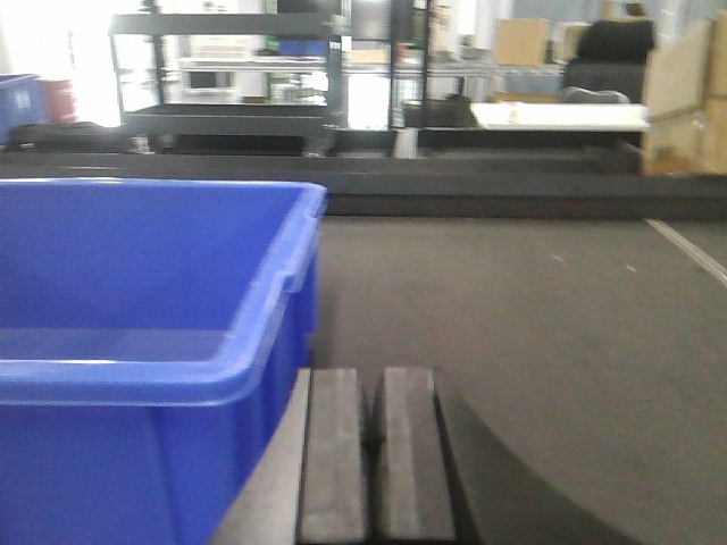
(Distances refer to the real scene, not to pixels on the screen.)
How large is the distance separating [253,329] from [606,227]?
0.812 metres

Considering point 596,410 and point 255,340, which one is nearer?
point 255,340

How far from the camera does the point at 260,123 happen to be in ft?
5.785

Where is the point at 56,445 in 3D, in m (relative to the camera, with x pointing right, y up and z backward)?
(-0.156, -0.098, -0.290)

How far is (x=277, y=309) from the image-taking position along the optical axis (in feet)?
1.115

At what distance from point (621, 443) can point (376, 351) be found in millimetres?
244

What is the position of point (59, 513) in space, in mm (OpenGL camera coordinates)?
(-166, -143, -311)

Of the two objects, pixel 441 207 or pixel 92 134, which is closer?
pixel 441 207

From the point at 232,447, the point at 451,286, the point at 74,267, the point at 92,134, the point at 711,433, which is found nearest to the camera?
the point at 232,447

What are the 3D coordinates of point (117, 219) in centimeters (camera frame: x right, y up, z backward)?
(-26.0, 3.7, -60.4)

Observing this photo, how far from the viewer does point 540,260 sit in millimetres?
824

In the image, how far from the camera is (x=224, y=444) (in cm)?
28.9

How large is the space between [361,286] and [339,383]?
641 millimetres

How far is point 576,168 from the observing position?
1.276 m

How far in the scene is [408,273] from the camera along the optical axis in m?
0.789

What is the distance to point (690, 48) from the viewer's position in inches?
39.17

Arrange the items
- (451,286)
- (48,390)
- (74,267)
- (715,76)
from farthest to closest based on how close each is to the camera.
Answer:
(715,76), (451,286), (74,267), (48,390)

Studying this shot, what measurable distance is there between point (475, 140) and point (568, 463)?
5.480 ft

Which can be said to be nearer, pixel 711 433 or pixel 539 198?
pixel 711 433

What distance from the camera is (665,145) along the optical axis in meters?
1.087

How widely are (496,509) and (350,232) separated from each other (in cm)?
88.1

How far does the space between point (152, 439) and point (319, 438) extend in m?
0.224

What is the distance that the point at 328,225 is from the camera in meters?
0.979
